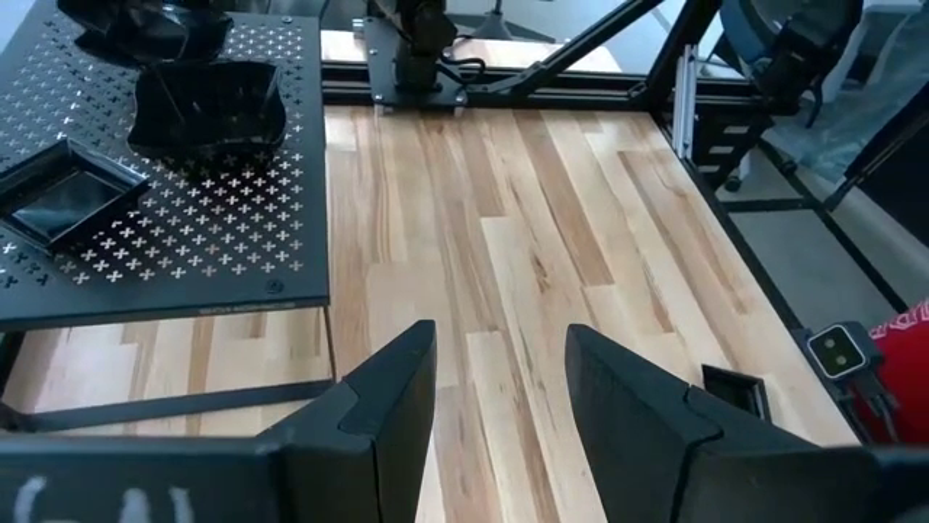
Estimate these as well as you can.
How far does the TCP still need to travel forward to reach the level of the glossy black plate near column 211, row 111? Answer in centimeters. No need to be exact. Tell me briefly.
I'd say 25 cm.
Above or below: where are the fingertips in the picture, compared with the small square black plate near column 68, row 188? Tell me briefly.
The fingertips appear below the small square black plate near column 68, row 188 in the picture.
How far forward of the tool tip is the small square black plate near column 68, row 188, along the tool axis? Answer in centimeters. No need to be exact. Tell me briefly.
Looks like 17 cm.
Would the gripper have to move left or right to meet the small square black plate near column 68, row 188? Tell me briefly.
Easy: left.
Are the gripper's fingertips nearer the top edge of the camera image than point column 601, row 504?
Yes.
